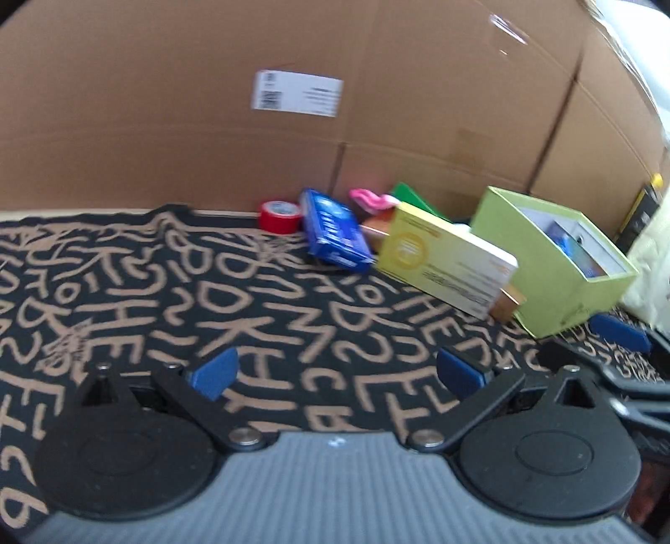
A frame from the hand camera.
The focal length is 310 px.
sensor-to-blue box distance	28 centimetres.
pixel of the open green box	[557, 260]
depth of point [234, 412]	15 centimetres.
shallower of the large cardboard wall located at [292, 105] and point [502, 186]	The large cardboard wall located at [292, 105].
point [559, 193] camera range	46 centimetres.
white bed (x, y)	Not visible.
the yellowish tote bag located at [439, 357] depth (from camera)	Not in the image.
